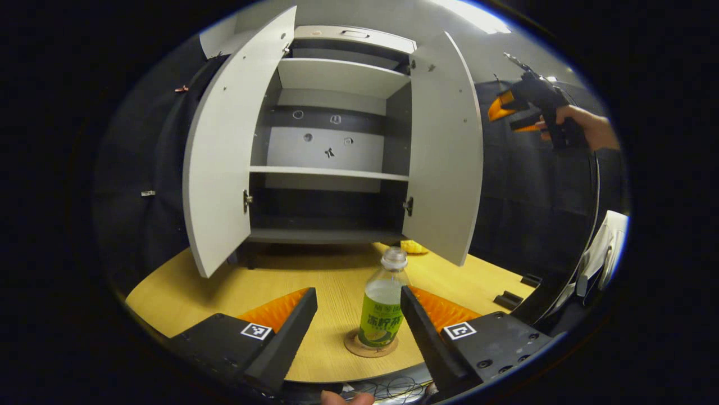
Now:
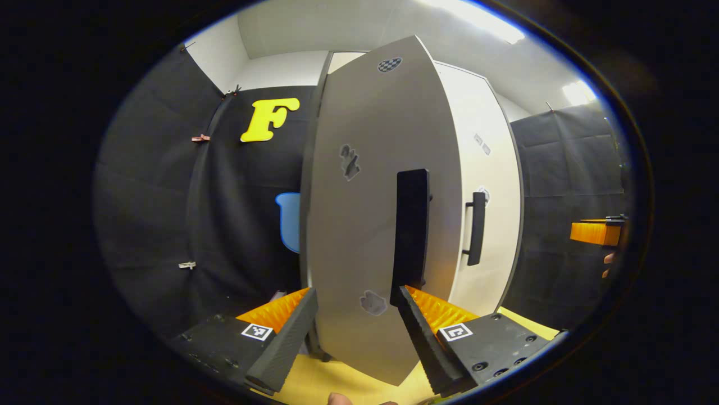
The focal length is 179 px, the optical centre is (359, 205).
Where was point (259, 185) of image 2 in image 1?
hidden
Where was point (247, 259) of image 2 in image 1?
hidden
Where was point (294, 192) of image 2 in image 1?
hidden
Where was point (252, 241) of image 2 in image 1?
hidden
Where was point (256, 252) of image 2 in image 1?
hidden
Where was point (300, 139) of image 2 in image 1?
hidden
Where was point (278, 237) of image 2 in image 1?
hidden
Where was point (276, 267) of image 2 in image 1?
hidden
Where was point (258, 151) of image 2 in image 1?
hidden
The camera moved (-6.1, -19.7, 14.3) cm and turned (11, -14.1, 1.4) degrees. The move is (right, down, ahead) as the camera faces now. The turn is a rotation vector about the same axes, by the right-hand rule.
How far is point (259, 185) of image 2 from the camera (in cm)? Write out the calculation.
In image 1: hidden, so can't triangulate
Depth by eye ≈ 77.3 cm
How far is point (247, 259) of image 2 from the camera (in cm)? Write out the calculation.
In image 1: hidden, so can't triangulate
Depth by eye ≈ 73.0 cm
